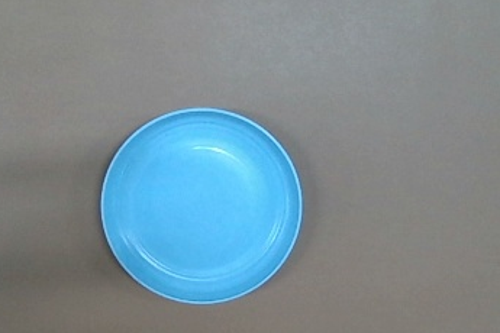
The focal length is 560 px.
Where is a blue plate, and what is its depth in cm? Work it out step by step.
Pixel: (203, 188)
Opposite edges: (102, 206), (302, 206)
Size in the image = 302 - 102 = 200 px
Physical size ~ 19.8 cm
Depth = focal length * physical size / size in the image = 560 * 19.8 / 200 = 55.4 cm
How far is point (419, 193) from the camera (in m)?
0.577
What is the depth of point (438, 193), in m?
0.577
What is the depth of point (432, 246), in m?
0.588
